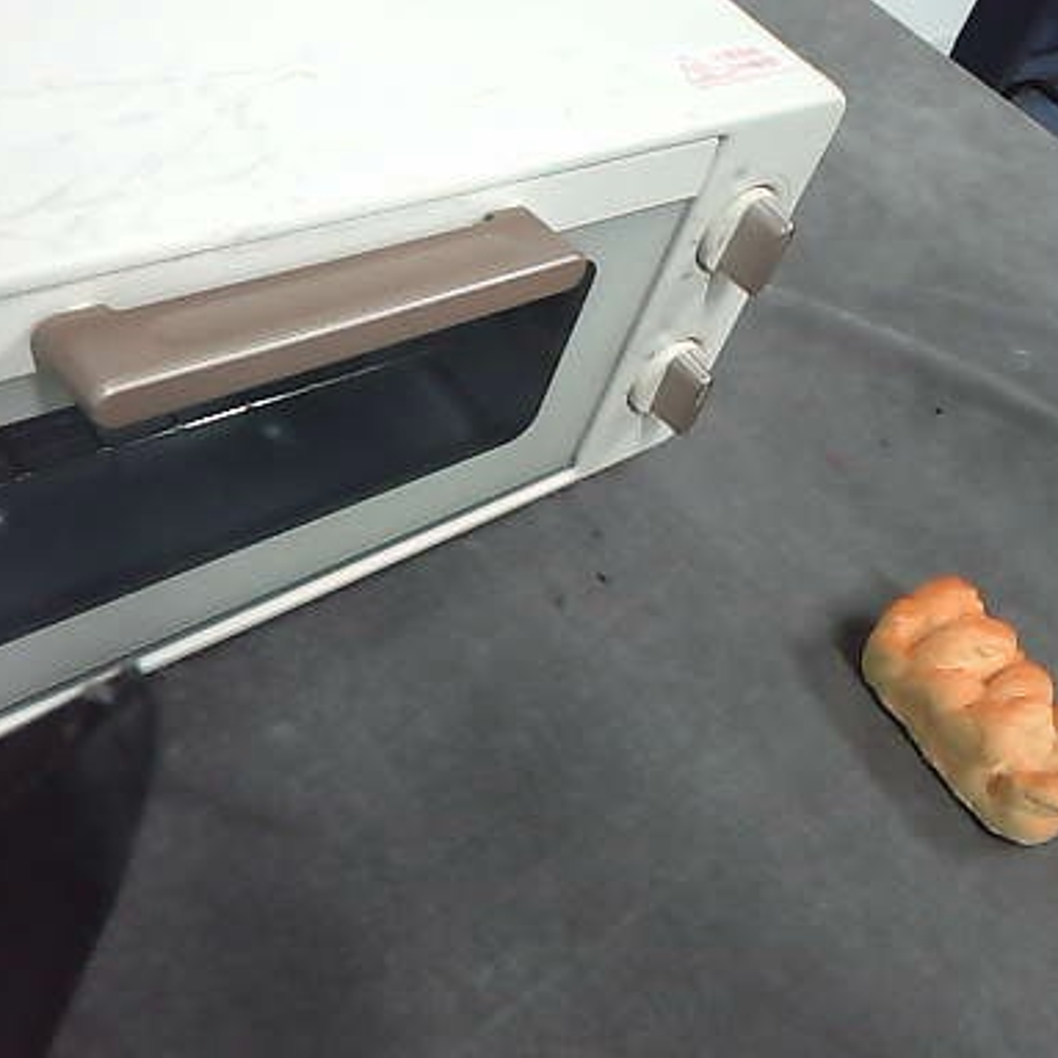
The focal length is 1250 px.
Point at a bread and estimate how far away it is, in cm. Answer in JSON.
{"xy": [946, 664], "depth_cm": 48.8}
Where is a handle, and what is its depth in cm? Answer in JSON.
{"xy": [136, 366], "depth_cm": 25.6}
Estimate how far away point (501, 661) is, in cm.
46.7
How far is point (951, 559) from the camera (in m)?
0.593
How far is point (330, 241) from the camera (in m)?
0.299
